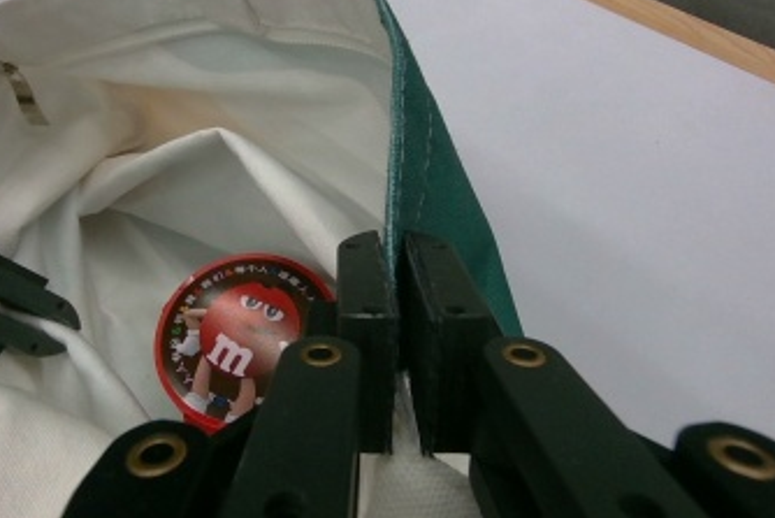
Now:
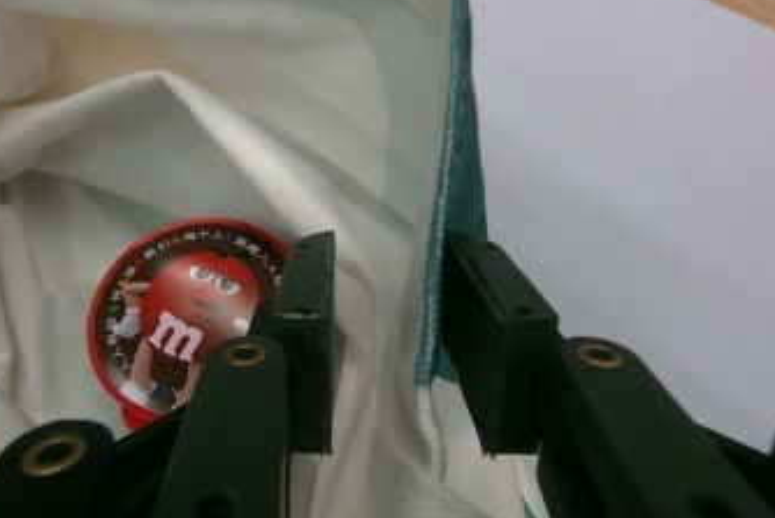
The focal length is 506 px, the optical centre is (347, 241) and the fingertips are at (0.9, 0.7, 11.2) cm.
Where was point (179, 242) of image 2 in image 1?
[231, 275]
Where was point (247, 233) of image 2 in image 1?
[287, 267]
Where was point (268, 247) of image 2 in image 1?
[305, 280]
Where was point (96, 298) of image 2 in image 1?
[161, 321]
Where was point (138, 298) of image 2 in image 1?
[197, 322]
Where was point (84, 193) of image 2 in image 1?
[143, 232]
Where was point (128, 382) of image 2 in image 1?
[190, 392]
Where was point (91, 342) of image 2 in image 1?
[158, 358]
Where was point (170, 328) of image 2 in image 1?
[225, 348]
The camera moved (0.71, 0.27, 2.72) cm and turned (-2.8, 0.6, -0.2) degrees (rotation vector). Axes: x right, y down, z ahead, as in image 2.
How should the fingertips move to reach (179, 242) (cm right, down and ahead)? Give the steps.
Same point in image 1: (231, 275)
Lens distortion: small
Without the rotation = (231, 275) rotated by (2.8, -0.6, 0.2) degrees = (226, 250)
Disparity in x = 226 − 179 = 47 px
Pixels from centre = 226 − 347 = -121 px
Depth = (focal length × move right − pixels from centre × move ahead) / disparity = (506 × 0.71 − (-121) × 2.72) / 47 = (359.26 − (-329.12)) / 47 = 688.38 / 47 = 14.6 cm
Right of the camera = (x − centre x) × depth / focal length = (179 − 347) × 14.6 / 506 = -4.8 cm
Down from the camera = (y − centre y) × depth / focal length = (242 − 241) × 14.6 / 506 = 0.0 cm
Offset = (right, down, depth) − fingertips = (-4.8, 0.0, 14.6) − (0.9, 0.7, 11.2) = (-5.7, -0.7, 3.4) cm
Would the fingertips close on that exact spot? no
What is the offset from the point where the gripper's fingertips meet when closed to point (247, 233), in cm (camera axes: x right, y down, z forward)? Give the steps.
Same point in image 1: (287, 267)
Lens distortion: small
Without the rotation = (287, 267) rotated by (2.8, -0.6, 0.2) degrees = (282, 242)
Disparity in x = 282 − 247 = 35 px
Pixels from centre = 282 − 347 = -65 px
Depth = (focal length × move right − pixels from centre × move ahead) / disparity = (506 × 0.71 − (-65) × 2.72) / 35 = (359.26 − (-176.8)) / 35 = 536.06 / 35 = 15.3 cm
Right of the camera = (x − centre x) × depth / focal length = (247 − 347) × 15.3 / 506 = -3.0 cm
Down from the camera = (y − centre y) × depth / focal length = (233 − 241) × 15.3 / 506 = -0.2 cm
Offset = (right, down, depth) − fingertips = (-3.0, -0.2, 15.3) − (0.9, 0.7, 11.2) = (-3.9, -0.9, 4.1) cm
Would the fingertips close on that exact spot? no
